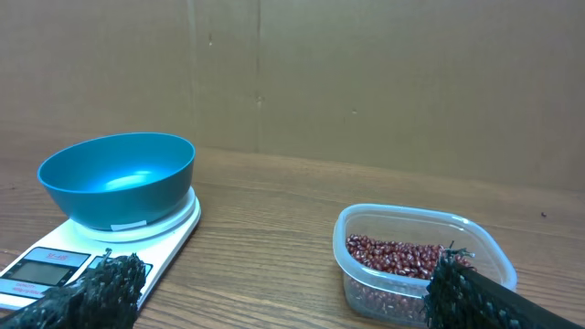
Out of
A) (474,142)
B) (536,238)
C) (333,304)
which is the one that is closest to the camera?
(333,304)

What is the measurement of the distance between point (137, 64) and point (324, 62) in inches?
15.59

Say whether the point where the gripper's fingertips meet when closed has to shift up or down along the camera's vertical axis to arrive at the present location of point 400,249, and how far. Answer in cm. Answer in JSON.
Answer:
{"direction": "down", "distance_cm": 5.9}

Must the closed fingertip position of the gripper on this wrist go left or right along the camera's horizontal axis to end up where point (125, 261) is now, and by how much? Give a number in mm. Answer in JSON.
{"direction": "left", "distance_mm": 47}

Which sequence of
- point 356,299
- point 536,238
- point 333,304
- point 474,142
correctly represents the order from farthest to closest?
point 474,142 → point 536,238 → point 333,304 → point 356,299

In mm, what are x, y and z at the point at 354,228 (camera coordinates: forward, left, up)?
(337, -73, -74)

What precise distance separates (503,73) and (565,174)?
23.6cm

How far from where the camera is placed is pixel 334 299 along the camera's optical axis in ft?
1.022

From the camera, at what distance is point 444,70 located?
529 mm

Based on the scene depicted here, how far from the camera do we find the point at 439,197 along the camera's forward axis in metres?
0.514

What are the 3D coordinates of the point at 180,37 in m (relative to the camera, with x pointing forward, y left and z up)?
(0.592, 0.219, 0.253)

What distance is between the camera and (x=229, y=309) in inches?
11.58

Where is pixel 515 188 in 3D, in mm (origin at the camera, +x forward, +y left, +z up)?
(561, -431, -49)

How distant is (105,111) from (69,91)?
0.097 meters

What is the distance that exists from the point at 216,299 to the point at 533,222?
0.484 m

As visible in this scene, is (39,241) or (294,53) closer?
(39,241)

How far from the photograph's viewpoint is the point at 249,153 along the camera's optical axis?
0.654m

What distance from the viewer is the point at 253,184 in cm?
52.8

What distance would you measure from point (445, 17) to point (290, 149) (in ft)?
1.212

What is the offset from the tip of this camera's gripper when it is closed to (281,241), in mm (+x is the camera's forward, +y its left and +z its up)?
(295, 11, -68)

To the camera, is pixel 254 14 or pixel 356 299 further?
pixel 254 14

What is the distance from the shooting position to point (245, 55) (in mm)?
584

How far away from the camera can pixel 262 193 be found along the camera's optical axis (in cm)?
50.0

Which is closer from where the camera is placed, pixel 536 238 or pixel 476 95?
pixel 536 238

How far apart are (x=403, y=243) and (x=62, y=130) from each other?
2.665ft

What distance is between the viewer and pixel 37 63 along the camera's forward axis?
0.670 meters

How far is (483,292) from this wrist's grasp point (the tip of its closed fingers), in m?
0.053
